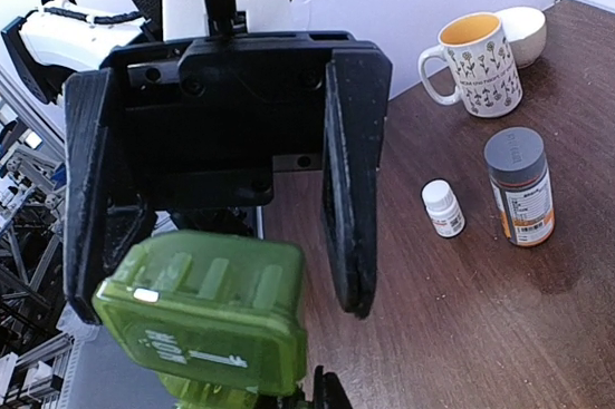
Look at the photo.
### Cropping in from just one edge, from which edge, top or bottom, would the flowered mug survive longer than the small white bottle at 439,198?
bottom

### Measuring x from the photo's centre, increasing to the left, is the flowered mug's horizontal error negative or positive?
negative

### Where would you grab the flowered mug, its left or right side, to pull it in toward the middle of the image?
left

